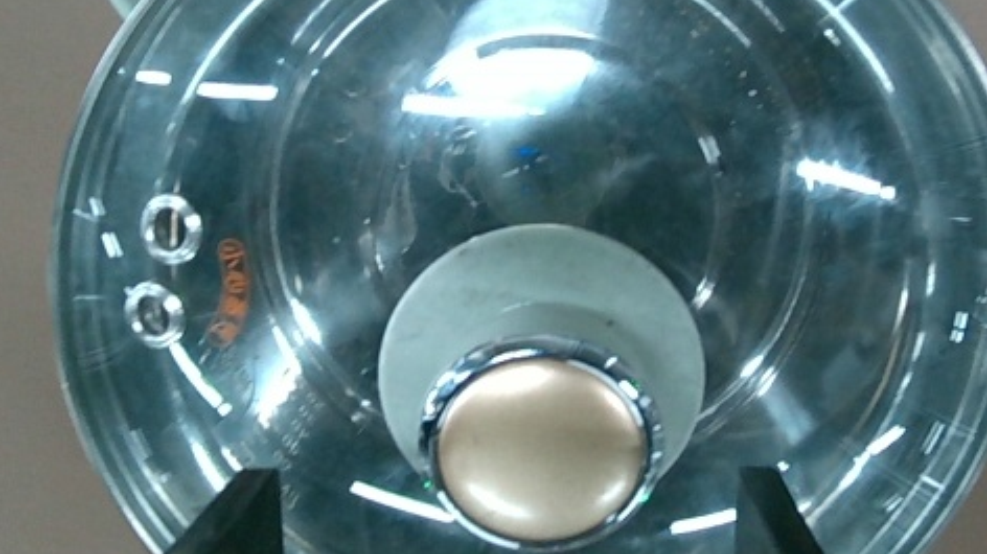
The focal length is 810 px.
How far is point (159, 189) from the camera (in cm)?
20.1
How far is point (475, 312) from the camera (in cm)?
16.6
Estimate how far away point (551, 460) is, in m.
0.152
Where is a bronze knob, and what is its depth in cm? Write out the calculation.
Pixel: (534, 440)
Edge pixels: (431, 266), (652, 486)
Apparent size = sqrt((652 - 431)^2 + (486 - 266)^2) = 312 px
True size ≈ 6.2 cm
Distance from the camera = focal length * true size / apparent size = 810 * 6.2 / 312 = 16.1 cm
